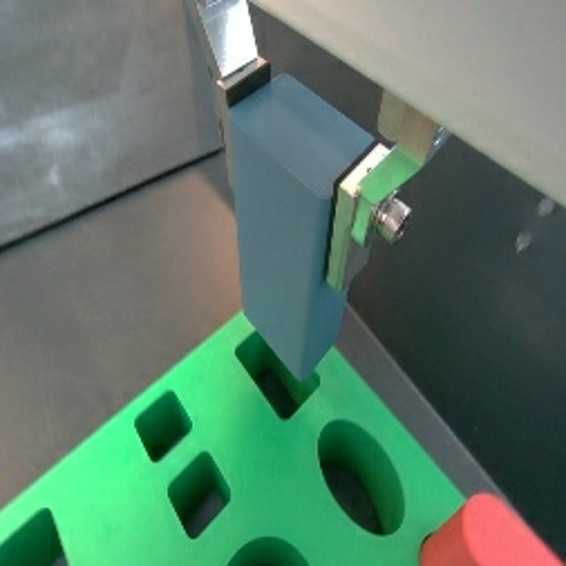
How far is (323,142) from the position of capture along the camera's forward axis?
4.85 inches

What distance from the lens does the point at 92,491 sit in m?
0.186

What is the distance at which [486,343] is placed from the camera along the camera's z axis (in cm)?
24.0

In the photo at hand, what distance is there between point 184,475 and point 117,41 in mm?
371

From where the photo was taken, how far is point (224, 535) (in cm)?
17.9

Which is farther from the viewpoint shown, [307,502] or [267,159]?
[307,502]

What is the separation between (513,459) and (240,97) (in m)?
0.249

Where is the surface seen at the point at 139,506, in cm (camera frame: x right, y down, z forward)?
(-7.7, 9.0, 18.4)

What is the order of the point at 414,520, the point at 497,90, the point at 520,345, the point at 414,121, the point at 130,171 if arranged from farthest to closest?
the point at 130,171
the point at 520,345
the point at 414,520
the point at 414,121
the point at 497,90

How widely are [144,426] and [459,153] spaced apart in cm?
24.6

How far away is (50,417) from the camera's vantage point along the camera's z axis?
0.840ft

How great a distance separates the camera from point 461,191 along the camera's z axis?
0.779 ft

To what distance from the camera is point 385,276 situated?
29.3 centimetres

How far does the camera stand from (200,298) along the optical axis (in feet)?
1.055

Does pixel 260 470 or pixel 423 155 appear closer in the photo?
pixel 423 155

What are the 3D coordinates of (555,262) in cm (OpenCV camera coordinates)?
(15.9, -0.9, 20.4)

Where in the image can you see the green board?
(249,455)

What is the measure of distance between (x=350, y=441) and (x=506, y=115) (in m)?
0.193
